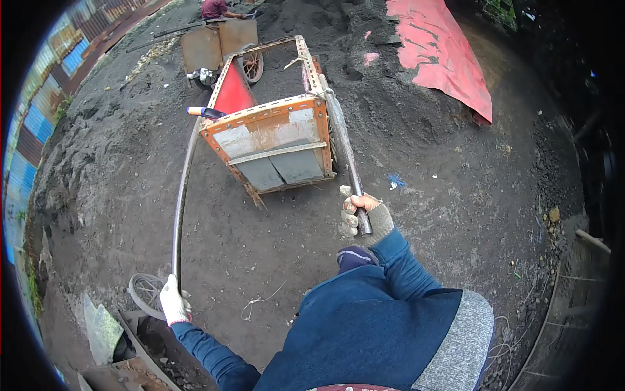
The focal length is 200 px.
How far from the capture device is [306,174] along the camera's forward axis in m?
1.108

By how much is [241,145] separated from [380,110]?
135.6cm

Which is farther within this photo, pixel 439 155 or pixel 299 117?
pixel 439 155

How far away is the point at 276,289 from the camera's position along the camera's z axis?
1.298 meters

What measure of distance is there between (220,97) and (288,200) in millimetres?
886

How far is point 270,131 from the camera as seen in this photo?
0.779 m

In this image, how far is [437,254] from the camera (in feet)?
4.008

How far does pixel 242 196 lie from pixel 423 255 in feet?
4.820

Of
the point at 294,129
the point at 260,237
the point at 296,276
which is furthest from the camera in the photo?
the point at 260,237

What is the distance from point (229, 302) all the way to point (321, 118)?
1.406 m

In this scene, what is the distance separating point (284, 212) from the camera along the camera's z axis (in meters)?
1.505

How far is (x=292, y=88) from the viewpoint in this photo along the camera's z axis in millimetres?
1985

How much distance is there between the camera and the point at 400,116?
1.570m

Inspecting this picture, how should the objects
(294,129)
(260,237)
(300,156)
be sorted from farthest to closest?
(260,237), (300,156), (294,129)

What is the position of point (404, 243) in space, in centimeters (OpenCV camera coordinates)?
(19.5, 9.5, 37.5)

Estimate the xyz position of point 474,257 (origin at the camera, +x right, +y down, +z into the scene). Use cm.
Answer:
(128.2, 47.2, 111.7)

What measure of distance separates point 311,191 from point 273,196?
297 millimetres

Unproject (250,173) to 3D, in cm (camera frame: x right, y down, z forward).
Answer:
(-31.6, -12.6, 102.5)

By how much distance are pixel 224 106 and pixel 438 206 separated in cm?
163.7

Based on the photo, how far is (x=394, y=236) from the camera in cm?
37.5

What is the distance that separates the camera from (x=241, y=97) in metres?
1.200

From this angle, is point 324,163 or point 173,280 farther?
point 324,163

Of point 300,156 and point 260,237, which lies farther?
point 260,237
